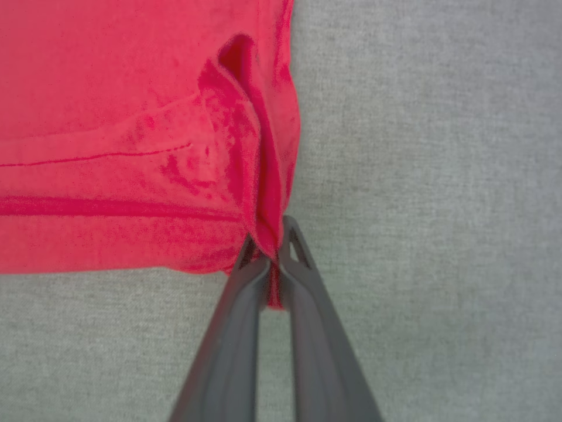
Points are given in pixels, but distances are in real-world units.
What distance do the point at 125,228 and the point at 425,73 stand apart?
0.508ft

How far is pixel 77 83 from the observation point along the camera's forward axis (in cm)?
12.2

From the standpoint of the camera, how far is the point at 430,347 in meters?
0.136

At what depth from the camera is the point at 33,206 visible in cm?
11.9

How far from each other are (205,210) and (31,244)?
79 millimetres

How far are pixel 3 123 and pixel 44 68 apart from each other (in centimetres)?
3.1

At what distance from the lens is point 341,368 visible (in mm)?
56

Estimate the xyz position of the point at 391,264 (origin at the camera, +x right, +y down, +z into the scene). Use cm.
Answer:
(5.1, 2.4, 13.3)

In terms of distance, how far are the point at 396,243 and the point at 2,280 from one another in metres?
0.183

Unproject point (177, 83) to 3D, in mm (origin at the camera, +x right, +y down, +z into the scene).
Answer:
(-46, -57, 125)

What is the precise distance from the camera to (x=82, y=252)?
121 millimetres

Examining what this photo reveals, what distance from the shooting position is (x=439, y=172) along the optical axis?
0.443 feet

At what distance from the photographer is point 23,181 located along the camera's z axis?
118 millimetres

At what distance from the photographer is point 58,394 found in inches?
5.07

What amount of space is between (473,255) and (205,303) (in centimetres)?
12.6

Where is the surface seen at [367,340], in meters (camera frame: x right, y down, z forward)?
(0.040, 0.060, 0.134)

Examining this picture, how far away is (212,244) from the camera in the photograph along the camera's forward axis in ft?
0.404

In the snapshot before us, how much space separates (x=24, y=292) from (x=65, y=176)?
0.191ft
